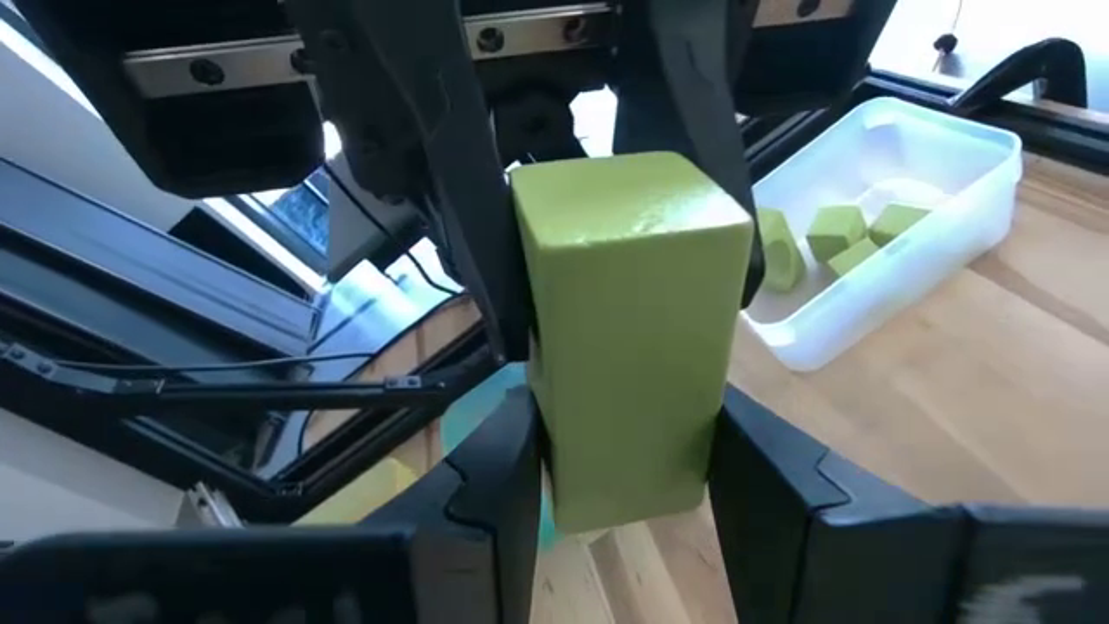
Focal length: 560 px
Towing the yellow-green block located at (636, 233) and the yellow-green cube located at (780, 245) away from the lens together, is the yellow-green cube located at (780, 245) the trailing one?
no

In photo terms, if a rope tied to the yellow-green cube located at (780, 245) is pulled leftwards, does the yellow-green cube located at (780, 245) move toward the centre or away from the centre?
toward the centre

